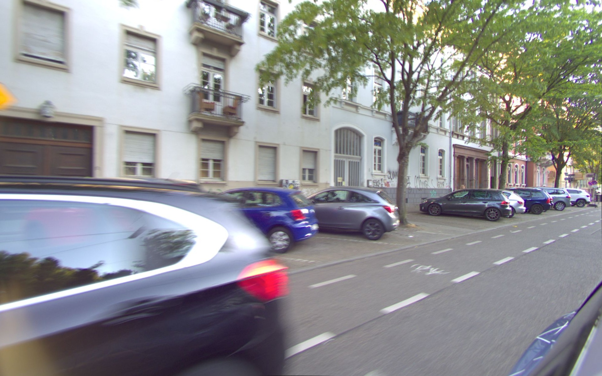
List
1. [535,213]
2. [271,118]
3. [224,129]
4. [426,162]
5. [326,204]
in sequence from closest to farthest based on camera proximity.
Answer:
[326,204] < [224,129] < [271,118] < [535,213] < [426,162]

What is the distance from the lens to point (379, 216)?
887 cm

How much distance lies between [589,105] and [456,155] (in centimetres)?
977

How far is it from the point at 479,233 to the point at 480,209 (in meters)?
4.73

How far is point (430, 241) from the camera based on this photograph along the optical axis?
903 centimetres

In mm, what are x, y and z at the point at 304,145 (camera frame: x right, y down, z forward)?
(364, -1792, 14756)

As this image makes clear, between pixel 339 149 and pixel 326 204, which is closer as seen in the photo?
pixel 326 204

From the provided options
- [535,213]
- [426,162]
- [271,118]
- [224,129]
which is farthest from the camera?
[426,162]

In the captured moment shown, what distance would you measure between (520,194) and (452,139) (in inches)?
355

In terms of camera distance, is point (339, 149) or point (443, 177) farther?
point (443, 177)

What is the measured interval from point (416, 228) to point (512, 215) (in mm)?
8413

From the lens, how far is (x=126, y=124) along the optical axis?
32.9 ft

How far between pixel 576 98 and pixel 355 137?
1882 cm

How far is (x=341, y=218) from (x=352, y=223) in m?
0.36

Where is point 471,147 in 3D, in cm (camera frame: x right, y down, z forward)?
(1471, -304, 2630)

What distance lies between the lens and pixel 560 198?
75.2 ft

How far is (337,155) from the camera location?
54.2 feet

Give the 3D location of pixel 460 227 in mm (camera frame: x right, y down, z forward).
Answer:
(6282, 1602, 11942)

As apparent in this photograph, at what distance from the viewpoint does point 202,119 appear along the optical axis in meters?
11.0

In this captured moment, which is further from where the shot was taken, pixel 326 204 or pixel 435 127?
pixel 435 127

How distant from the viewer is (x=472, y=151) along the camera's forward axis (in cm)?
2684

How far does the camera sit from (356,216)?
29.9ft

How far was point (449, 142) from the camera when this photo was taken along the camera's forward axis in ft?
79.2
